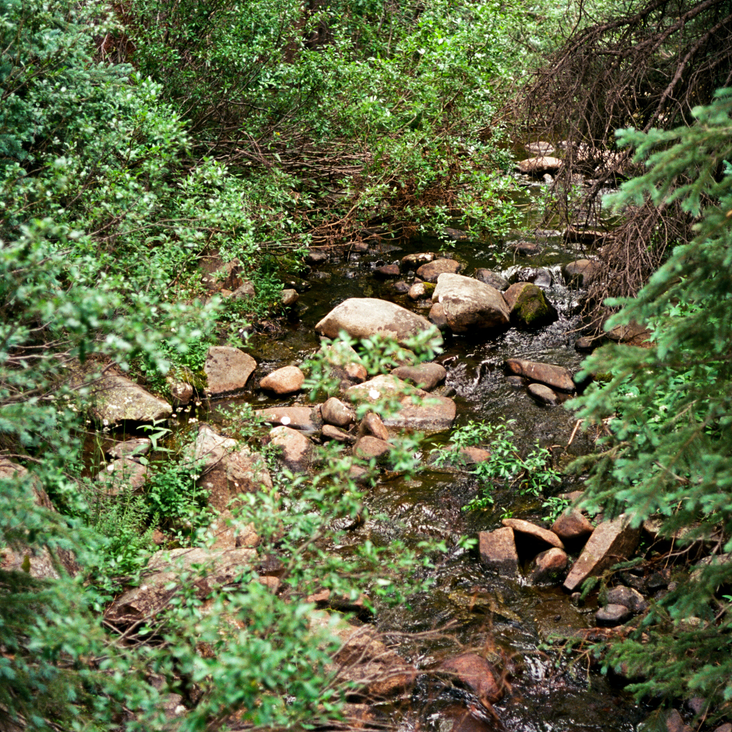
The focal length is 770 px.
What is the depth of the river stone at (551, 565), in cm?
587.5
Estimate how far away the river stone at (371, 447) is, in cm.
712.1
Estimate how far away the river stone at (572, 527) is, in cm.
616.4
